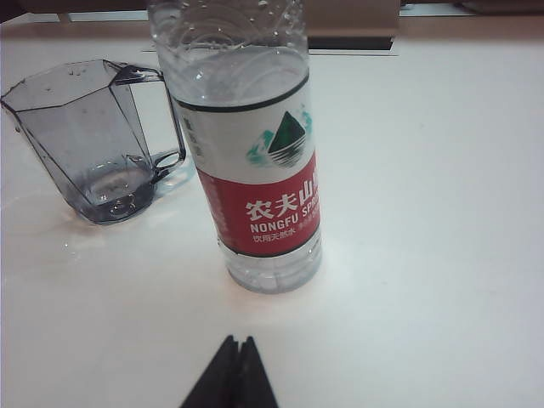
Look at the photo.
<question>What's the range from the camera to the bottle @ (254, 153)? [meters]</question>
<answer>Its depth is about 0.167 m.</answer>
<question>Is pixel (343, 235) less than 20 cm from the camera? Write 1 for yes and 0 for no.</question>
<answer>0</answer>
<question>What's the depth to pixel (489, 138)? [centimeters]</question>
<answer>Depth: 33.5 cm.</answer>
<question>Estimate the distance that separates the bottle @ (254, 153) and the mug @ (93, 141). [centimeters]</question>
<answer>Approximately 14.8 cm.</answer>
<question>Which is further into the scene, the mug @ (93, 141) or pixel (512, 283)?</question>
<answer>The mug @ (93, 141), I'd say.</answer>
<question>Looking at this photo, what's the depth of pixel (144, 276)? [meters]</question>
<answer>Estimated at 0.260 m.</answer>
